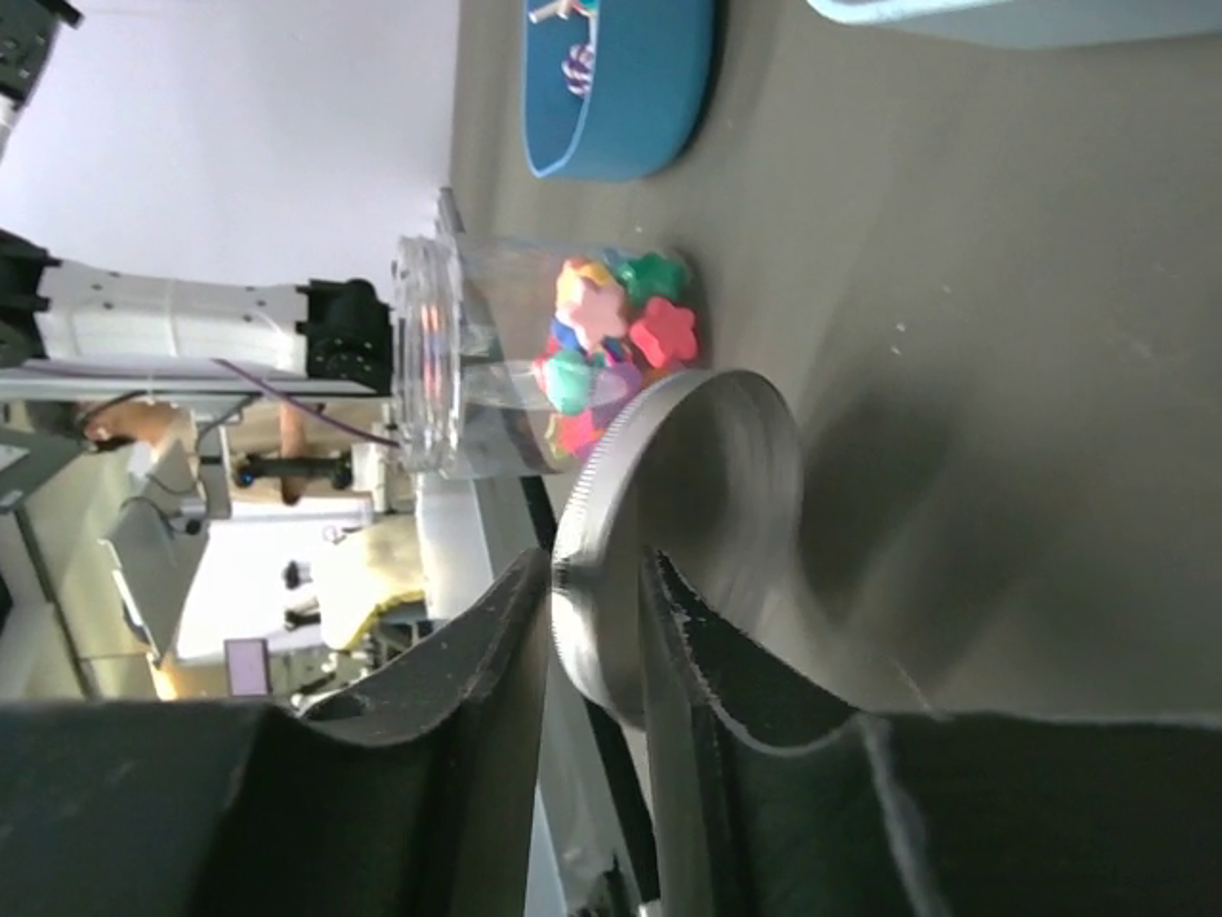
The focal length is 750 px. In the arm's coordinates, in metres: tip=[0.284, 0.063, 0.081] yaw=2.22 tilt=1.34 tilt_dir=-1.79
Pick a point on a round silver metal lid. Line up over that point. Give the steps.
Round silver metal lid: pixel (694, 476)
Spot straight below the gripper: (610, 565)
Error right in the image ~ -0.021 m (measured parallel to the ground, though from here the point appears right of the landing spot)
Error up in the image ~ 0.017 m
Image right, in the arm's axes = (cos(yaw), sin(yaw)) = (cos(2.22), sin(2.22)) = (-0.605, 0.797)
Image up, in the arm's axes = (-sin(yaw), cos(yaw)) = (-0.797, -0.605)
Move = error right * image right + error up * image up = -0.021 * (-0.605, 0.797) + 0.017 * (-0.797, -0.605) = (-0.001, -0.027) m
Target = tip + move = (0.284, 0.063) + (-0.001, -0.027) = (0.283, 0.036) m
Distance to move = sqrt((-0.001)**2 + (-0.027)**2) = 0.027 m
Lined up before the move (within 0.02 m)? 0.027 >= 0.02, so no
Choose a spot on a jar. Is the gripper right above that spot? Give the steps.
Jar: pixel (527, 342)
Spot straight below the gripper: (610, 565)
Error right in the image ~ -0.099 m
Error up in the image ~ 0.056 m
Image right, in the arm's axes = (cos(yaw), sin(yaw)) = (cos(2.22), sin(2.22)) = (-0.605, 0.797)
Image up, in the arm's axes = (-sin(yaw), cos(yaw)) = (-0.797, -0.605)
Move = error right * image right + error up * image up = -0.099 * (-0.605, 0.797) + 0.056 * (-0.797, -0.605) = (0.015, -0.113) m
Target = tip + move = (0.284, 0.063) + (0.015, -0.113) = (0.299, -0.050) m
Distance to move = sqrt(0.015**2 + (-0.113)**2) = 0.114 m
Lined up (within 0.02 m)? 0.114 >= 0.02, so no
